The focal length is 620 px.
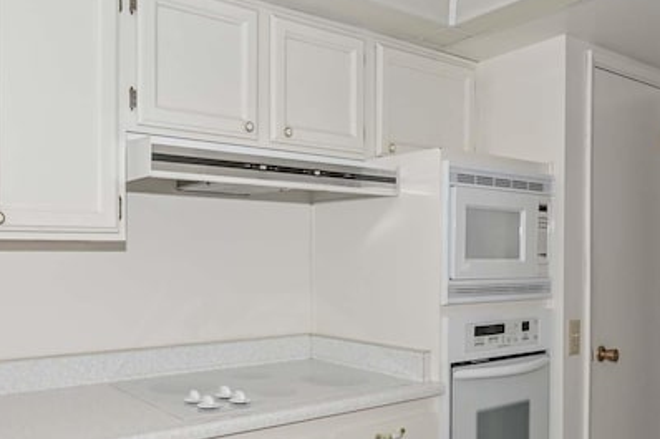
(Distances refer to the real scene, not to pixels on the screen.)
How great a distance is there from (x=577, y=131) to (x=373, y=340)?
1155mm

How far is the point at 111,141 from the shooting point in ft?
5.86

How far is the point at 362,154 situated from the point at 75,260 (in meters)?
1.11

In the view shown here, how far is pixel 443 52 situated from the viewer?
9.03ft

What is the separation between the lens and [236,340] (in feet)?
7.91

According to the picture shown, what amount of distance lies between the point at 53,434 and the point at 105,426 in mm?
131

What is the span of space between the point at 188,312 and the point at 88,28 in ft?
3.45

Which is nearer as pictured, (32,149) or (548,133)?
(32,149)

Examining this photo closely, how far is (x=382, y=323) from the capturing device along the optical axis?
2.35 m

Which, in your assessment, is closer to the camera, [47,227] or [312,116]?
[47,227]

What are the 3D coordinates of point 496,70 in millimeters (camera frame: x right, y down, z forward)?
(694, -626, 2811)

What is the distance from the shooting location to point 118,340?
2.09 metres

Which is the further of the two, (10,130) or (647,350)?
(647,350)

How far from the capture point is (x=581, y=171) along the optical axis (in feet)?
8.67

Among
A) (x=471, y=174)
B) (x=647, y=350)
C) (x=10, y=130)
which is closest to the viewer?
(x=10, y=130)

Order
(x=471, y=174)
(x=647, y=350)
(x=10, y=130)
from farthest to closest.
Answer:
(x=647, y=350) → (x=471, y=174) → (x=10, y=130)

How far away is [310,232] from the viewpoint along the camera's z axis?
269 centimetres

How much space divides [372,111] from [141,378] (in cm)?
131

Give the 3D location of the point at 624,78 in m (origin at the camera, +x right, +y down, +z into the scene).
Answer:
(1.24, -0.59, 2.90)

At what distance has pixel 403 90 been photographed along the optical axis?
8.40ft

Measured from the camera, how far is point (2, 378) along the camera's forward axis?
1.81 metres

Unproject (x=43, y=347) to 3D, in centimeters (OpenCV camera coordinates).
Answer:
(-93, 42, 192)

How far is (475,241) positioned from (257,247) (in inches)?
33.0
